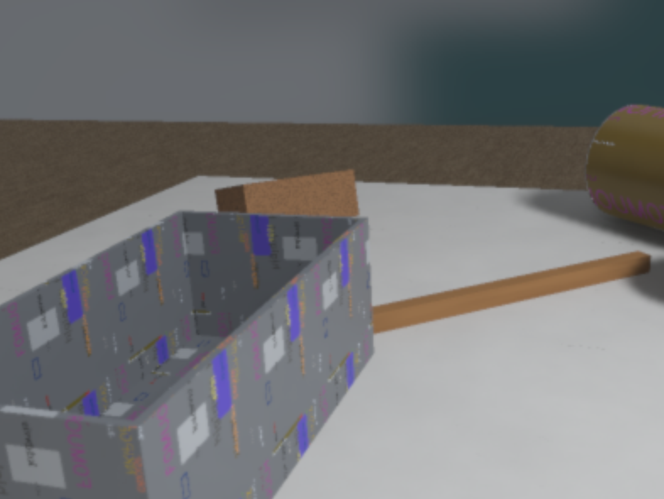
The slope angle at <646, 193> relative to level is 80 degrees.
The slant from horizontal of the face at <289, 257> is 90 degrees.
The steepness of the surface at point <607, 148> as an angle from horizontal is 65 degrees.
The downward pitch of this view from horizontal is 17 degrees.
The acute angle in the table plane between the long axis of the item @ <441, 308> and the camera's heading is 68 degrees.
